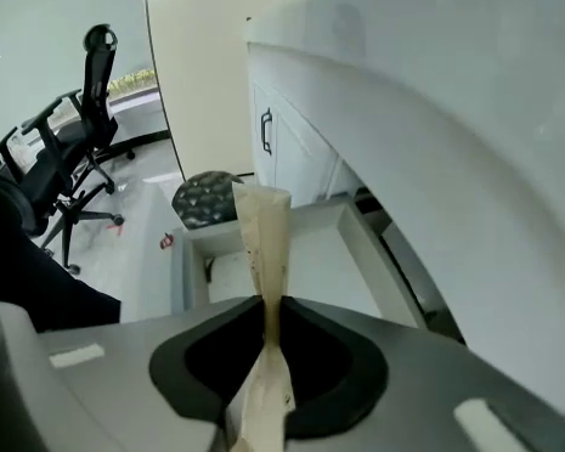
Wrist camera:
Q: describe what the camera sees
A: A gripper with black fingertips holds a thin tan strip over an open white drawer, with a curved white surface on the right and a black office chair on the left.
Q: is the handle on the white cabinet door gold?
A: No, the handle on the white cabinet door is black.
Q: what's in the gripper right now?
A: a crumpled strip of tan paper or tissue
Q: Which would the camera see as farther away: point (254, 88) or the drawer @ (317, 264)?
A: point (254, 88)
